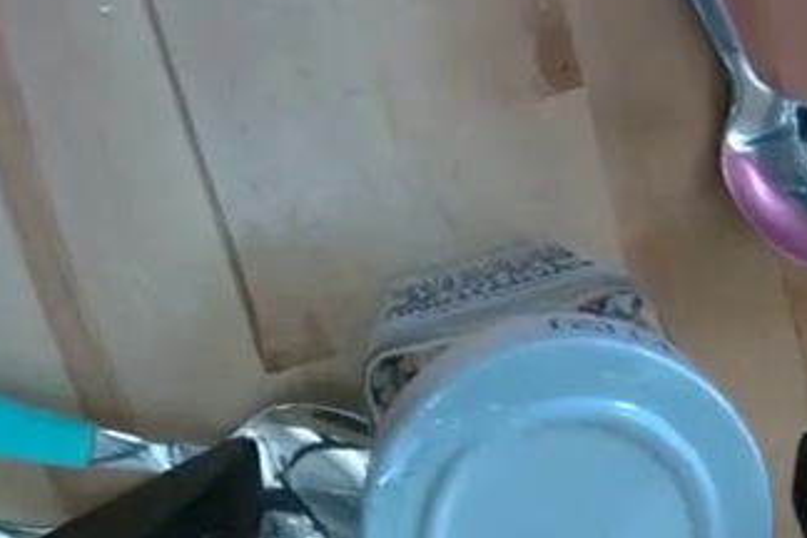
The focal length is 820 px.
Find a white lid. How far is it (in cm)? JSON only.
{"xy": [571, 511], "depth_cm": 8.6}
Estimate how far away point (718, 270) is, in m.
0.191
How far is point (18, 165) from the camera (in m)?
0.177
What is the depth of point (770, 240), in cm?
18.0
